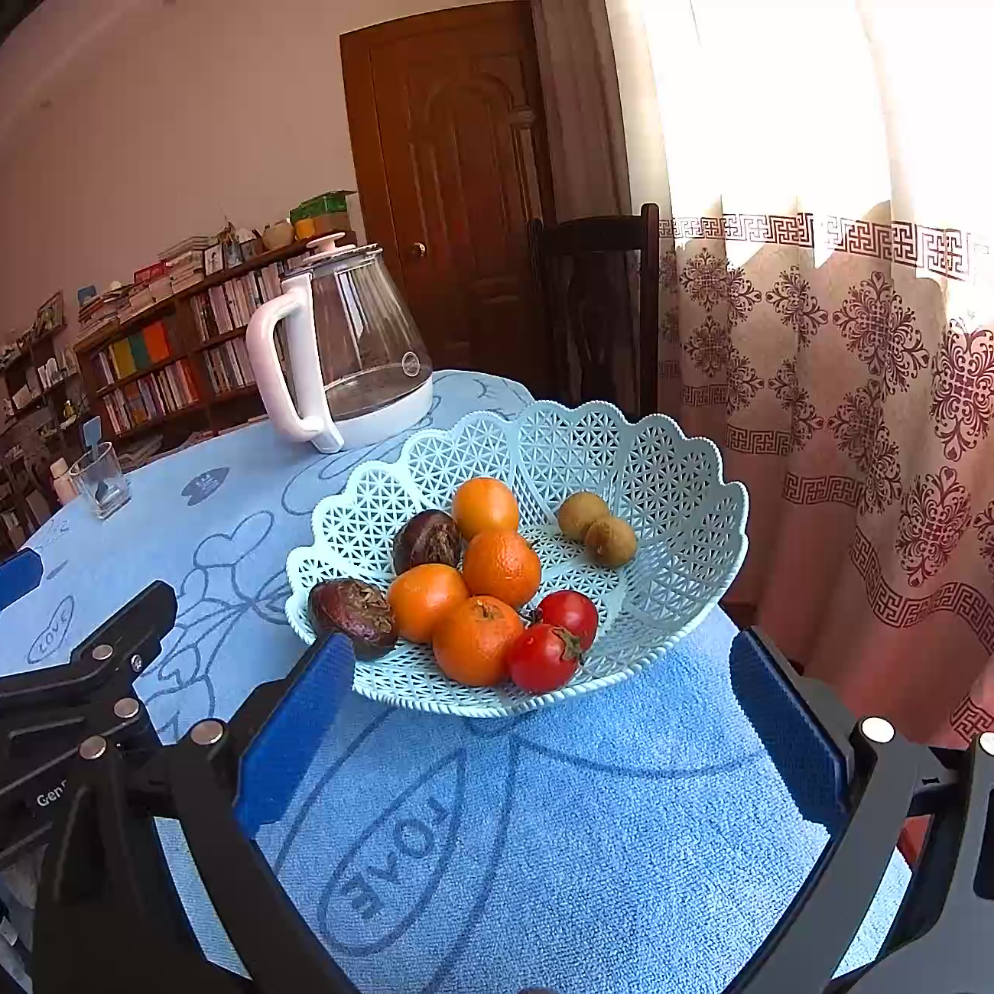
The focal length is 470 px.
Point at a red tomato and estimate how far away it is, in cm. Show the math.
Pixel: (566, 609)
Edges: (544, 598), (596, 631)
Apparent span = √((596 − 544)² + (631 − 598)²) = 62 px
True span ≈ 2.6 cm
Distance = focal length × true span / apparent span = 470 × 2.6 / 62 = 19.7 cm
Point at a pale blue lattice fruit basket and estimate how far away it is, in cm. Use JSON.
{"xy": [659, 478], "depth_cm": 25.5}
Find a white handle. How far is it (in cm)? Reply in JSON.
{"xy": [294, 305], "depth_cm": 34.3}
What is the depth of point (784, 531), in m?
0.720
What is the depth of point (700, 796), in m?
0.132
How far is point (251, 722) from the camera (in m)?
0.067
